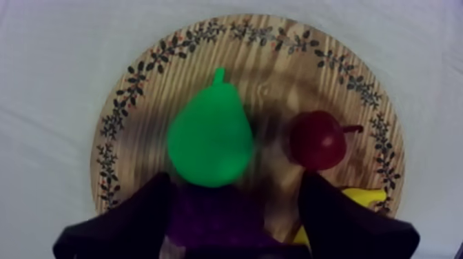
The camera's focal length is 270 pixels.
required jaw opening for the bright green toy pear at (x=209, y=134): 6.4 cm
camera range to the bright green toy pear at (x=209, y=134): 19.2 cm
